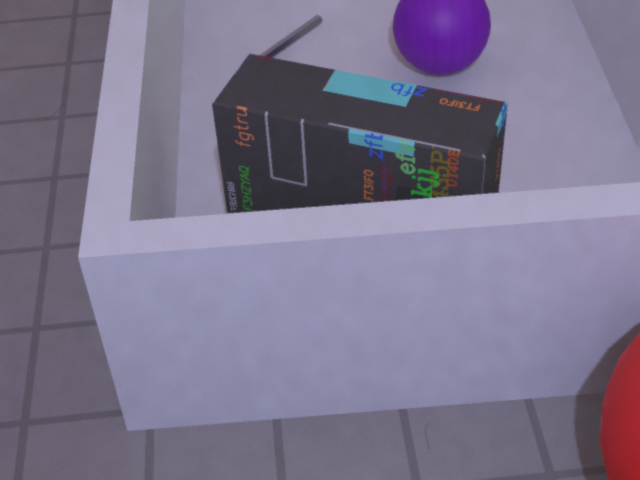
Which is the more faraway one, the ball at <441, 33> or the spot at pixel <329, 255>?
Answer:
the ball at <441, 33>
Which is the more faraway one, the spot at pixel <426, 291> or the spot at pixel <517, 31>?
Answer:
the spot at pixel <517, 31>
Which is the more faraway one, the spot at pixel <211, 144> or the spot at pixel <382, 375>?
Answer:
the spot at pixel <211, 144>
